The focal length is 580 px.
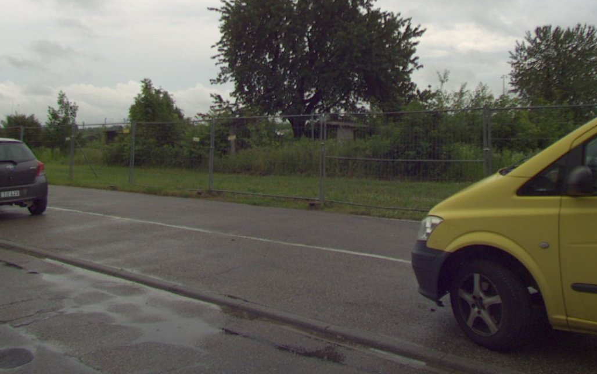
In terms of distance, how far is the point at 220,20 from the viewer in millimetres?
33016

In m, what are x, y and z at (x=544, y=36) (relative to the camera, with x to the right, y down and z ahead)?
(26.71, -15.89, 63.14)

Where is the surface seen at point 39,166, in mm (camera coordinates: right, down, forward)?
(-5107, -389, 11214)

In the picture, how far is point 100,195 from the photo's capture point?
48.8 ft

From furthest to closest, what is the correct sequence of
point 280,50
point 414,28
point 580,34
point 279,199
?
point 580,34
point 280,50
point 414,28
point 279,199

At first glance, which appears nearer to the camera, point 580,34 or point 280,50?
point 280,50

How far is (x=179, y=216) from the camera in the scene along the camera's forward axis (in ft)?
36.9

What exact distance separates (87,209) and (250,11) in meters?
21.1

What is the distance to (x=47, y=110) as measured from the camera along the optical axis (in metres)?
40.1

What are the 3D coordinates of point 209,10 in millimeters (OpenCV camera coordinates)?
(-5141, -9865, 32404)

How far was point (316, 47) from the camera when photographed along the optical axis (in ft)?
104

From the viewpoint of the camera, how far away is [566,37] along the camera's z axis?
6175cm

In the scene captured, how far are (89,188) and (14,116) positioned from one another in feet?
86.1

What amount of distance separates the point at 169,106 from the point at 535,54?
153 ft

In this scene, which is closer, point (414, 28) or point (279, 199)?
point (279, 199)

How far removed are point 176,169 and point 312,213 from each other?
1626cm

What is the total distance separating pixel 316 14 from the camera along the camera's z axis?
3092 cm

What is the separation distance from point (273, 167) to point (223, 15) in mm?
13852

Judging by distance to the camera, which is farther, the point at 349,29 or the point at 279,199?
the point at 349,29

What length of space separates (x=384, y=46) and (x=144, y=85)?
13.3 meters

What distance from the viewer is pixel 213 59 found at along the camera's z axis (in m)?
33.4

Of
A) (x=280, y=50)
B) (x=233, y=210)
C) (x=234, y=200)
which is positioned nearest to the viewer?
(x=233, y=210)

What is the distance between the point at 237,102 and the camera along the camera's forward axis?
108ft
